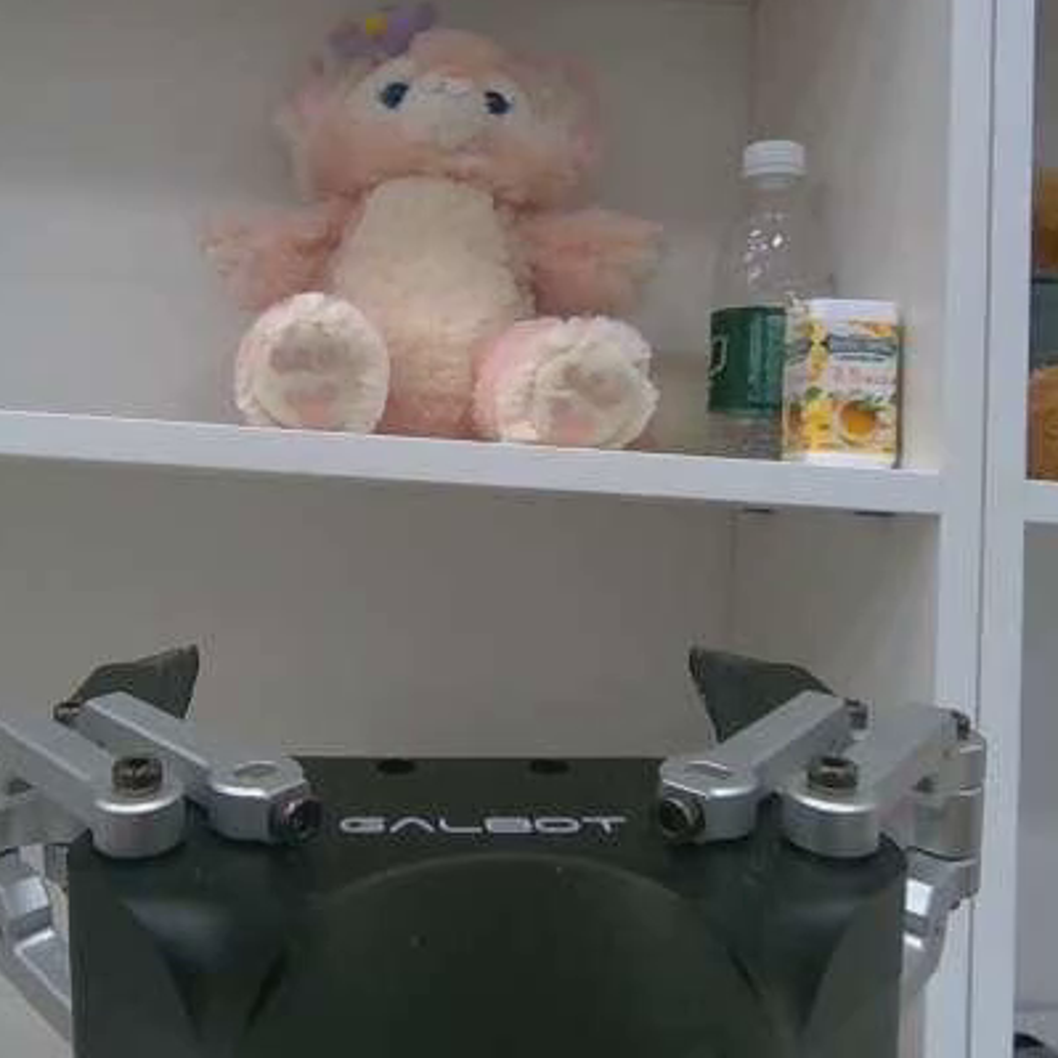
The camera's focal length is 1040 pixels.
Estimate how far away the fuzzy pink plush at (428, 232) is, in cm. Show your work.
Real size ≈ 21.1 cm
Opposite edges: (265, 222), (656, 247)
Apparent size = √((656 - 265)² + (247 - 222)²) = 392 px
Distance = focal length · real size / apparent size = 1040 · 21.1 / 392 = 56.0 cm
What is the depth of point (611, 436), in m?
0.464
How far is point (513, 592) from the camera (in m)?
0.670
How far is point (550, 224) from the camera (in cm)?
57.9
